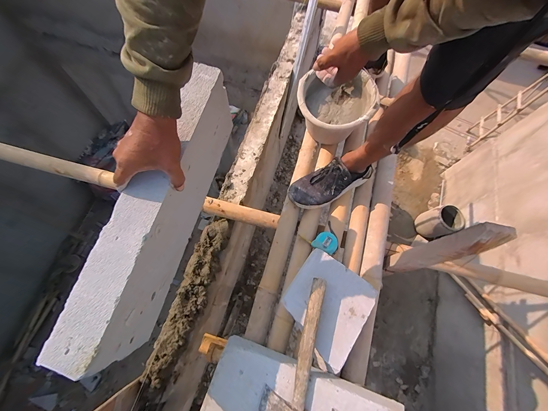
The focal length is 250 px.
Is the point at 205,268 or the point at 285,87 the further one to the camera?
the point at 285,87

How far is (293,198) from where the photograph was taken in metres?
0.764

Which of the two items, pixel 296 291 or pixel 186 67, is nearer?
pixel 186 67

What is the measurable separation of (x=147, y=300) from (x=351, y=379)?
0.534 m

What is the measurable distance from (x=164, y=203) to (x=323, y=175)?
484 mm

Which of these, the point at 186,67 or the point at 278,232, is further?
the point at 278,232

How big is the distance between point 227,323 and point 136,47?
1.257 m

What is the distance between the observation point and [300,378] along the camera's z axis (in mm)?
533

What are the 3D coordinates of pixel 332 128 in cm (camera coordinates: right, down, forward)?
(17.3, -22.7, 72.1)

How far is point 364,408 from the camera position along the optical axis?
53.7cm

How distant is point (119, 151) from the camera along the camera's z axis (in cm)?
37.0

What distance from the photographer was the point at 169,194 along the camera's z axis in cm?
43.2

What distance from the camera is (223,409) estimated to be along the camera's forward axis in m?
0.533

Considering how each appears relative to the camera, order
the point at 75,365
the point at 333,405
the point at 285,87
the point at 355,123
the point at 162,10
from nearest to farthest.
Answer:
1. the point at 162,10
2. the point at 75,365
3. the point at 333,405
4. the point at 355,123
5. the point at 285,87

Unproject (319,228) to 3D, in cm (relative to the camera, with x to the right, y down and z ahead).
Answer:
(14.8, 7.5, 79.7)

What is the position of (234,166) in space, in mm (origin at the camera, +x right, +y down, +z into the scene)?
(-156, -154, 970)

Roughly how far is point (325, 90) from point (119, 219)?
2.407ft

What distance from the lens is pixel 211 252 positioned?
2.631 feet

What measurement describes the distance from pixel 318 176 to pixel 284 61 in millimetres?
782

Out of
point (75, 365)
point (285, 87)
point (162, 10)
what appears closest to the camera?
point (162, 10)

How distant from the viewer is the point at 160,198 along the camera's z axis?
41.7cm

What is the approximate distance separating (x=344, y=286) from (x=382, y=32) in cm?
54.5

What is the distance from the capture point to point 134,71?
0.330 metres
